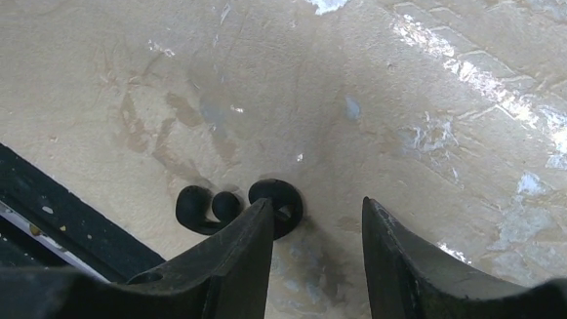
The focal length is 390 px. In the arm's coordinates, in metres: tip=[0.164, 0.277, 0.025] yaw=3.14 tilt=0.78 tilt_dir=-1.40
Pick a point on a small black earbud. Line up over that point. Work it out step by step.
Small black earbud: at (193, 198)
Going straight down, the gripper lands at: (322, 199)
Gap right in the picture ≈ -0.053 m
Gap up in the picture ≈ 0.000 m
Picture right, in the arm's axes = (cos(yaw), sin(yaw)) = (cos(3.14), sin(3.14)) = (-1.000, 0.002)
Picture up, in the arm's axes = (-sin(yaw), cos(yaw)) = (-0.002, -1.000)
Move = gap right * picture right + gap up * picture up = -0.053 * (-1.000, 0.002) + 0.000 * (-0.002, -1.000) = (0.053, 0.000) m
New position = tip + move = (0.164, 0.277) + (0.053, 0.000) = (0.217, 0.277) m
Length of the move = sqrt(0.053^2 + 0.000^2) = 0.053 m
Lined up already (within 0.02 m)? 0.053 >= 0.02, so no
